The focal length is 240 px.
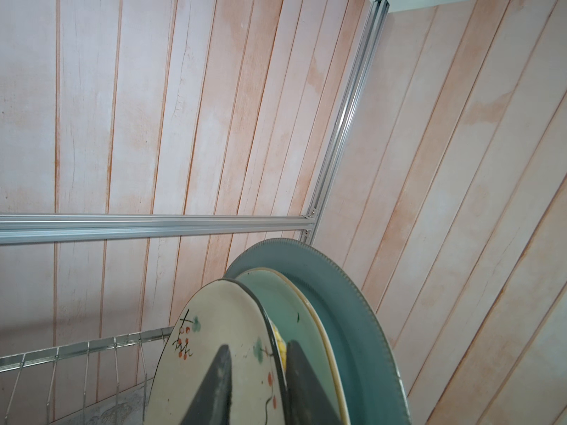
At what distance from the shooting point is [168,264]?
0.498m

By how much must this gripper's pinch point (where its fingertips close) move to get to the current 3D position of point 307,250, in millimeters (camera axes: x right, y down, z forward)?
(29, -26, 95)

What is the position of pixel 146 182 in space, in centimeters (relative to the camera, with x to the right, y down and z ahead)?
(-25.4, -5.2, 41.6)

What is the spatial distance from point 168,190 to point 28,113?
21.5 cm

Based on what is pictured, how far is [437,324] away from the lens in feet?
1.949

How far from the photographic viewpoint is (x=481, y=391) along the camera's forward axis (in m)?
0.542

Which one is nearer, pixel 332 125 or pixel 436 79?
pixel 436 79

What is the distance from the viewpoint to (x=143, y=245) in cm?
44.5

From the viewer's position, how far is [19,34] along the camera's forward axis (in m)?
0.262

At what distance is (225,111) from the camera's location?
19.16 inches

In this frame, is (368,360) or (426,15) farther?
(426,15)

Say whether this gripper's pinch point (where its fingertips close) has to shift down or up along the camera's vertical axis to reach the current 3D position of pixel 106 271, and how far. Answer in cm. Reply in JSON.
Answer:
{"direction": "down", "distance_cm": 5.0}

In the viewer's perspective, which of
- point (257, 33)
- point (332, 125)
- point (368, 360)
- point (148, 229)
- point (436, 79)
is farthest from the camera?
point (332, 125)

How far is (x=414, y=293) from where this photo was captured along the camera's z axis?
625mm

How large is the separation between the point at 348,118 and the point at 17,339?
85.1cm

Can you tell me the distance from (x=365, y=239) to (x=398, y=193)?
0.145m

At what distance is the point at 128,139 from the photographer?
37.6 cm

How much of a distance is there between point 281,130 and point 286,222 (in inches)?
9.50

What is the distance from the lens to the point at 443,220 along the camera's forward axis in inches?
23.42

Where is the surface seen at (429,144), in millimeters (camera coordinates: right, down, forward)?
(344, -151, 615)

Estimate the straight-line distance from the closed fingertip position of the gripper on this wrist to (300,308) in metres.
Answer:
0.068

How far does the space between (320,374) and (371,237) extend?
603mm

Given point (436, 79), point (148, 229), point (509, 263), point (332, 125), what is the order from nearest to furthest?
point (148, 229), point (509, 263), point (436, 79), point (332, 125)

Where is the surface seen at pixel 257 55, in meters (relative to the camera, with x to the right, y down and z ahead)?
(-0.058, -0.304, 0.498)

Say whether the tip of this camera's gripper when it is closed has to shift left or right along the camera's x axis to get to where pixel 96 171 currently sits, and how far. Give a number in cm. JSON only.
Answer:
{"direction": "left", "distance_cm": 29.2}

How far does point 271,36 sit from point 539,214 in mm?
613
